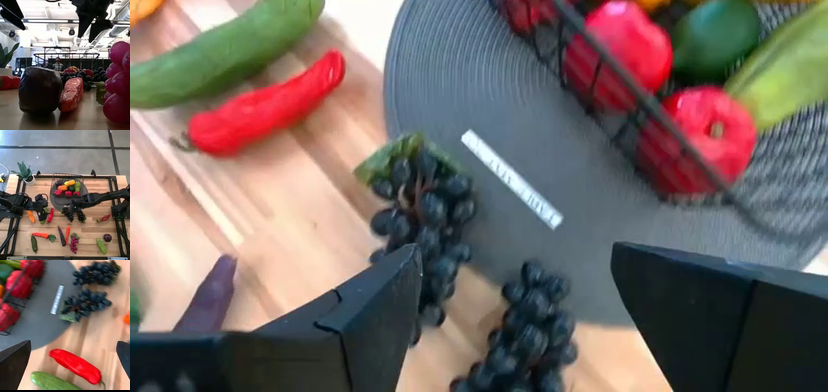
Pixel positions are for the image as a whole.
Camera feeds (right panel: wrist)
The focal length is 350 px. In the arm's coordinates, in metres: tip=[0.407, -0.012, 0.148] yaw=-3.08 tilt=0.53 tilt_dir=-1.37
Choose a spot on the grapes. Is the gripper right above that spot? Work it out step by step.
Grapes: pixel (536, 326)
Where the gripper would land: (518, 256)
Error right in the picture ≈ 0.010 m
Error up in the picture ≈ -0.041 m
Picture right, in the arm's axes = (cos(yaw), sin(yaw)) = (cos(-3.08), sin(-3.08)) = (-0.998, -0.062)
Picture up, in the arm's axes = (-sin(yaw), cos(yaw)) = (0.062, -0.998)
Move = error right × picture right + error up × picture up = 0.010 × (-0.998, -0.062) + (-0.041) × (0.062, -0.998) = (-0.013, 0.040) m
New position = tip + move = (0.407, -0.012) + (-0.013, 0.040) = (0.394, 0.028) m
Distance to move = √((-0.013)² + 0.040²) = 0.042 m
Lined up (within 0.02 m)? 0.042 ≥ 0.02, so no
